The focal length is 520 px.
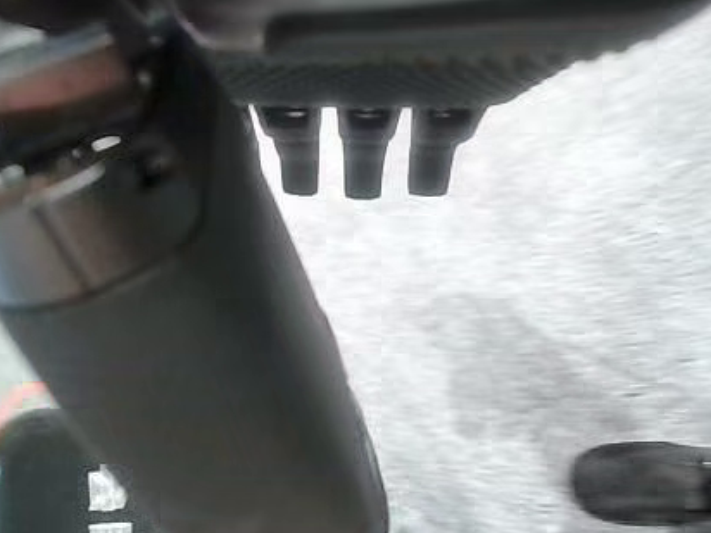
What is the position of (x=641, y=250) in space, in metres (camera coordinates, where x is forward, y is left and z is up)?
(0.549, -0.289, 0.018)

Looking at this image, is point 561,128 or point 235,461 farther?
point 561,128

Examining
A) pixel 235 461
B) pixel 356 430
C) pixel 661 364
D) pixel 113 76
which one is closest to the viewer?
pixel 113 76

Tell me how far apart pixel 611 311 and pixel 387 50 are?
1.798 ft

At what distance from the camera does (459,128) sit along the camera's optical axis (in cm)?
14.8

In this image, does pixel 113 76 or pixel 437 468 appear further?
pixel 437 468

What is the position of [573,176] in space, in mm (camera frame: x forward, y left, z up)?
(587, -241, 101)

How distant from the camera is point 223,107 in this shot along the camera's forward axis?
6.2cm

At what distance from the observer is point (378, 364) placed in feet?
2.016

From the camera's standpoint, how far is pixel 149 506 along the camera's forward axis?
78 millimetres

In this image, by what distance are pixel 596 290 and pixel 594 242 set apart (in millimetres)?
52

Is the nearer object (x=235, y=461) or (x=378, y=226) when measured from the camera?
(x=235, y=461)

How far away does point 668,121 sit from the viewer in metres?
0.569

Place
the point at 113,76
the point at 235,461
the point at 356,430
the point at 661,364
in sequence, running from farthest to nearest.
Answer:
the point at 661,364, the point at 356,430, the point at 235,461, the point at 113,76

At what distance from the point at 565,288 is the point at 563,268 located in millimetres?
22

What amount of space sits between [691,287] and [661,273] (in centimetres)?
2.7

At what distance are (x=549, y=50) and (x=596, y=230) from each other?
1.807 ft

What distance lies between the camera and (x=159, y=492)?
0.076 m

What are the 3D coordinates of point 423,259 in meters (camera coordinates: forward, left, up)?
(0.625, -0.080, 0.010)

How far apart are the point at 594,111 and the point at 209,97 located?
0.630 metres

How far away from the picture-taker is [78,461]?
0.307 m

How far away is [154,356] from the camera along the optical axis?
0.202ft

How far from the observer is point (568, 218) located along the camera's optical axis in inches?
22.81
